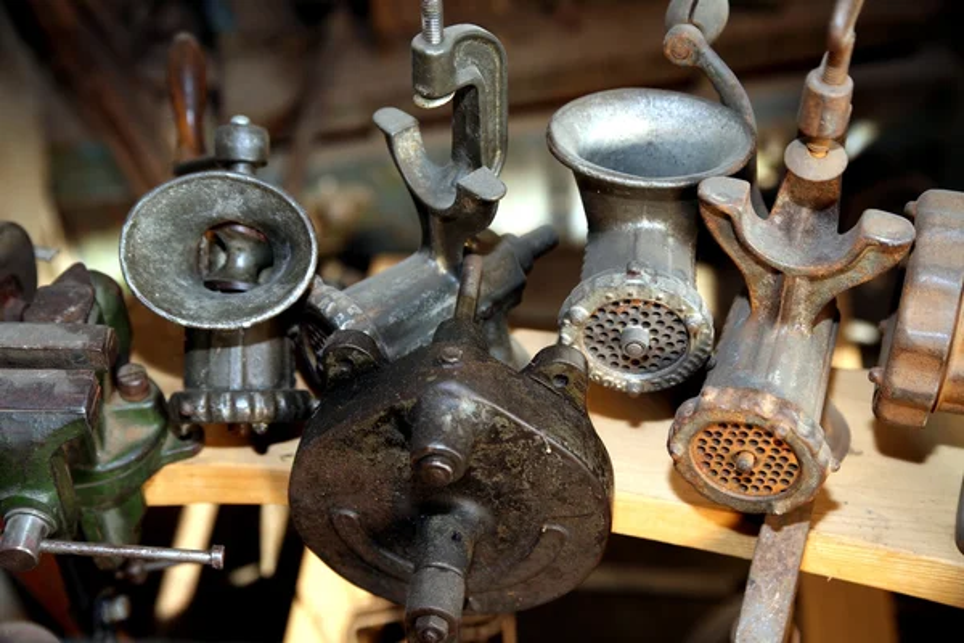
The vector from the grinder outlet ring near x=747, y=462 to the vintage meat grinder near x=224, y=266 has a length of 27.1 centimeters.
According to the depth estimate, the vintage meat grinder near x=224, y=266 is 79.7 centimeters from the camera.
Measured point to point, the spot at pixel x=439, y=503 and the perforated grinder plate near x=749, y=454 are 14.0 centimeters apart.
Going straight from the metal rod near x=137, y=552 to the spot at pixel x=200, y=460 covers 8.9 centimeters.
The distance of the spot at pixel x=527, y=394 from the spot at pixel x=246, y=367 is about 16.4 centimeters.
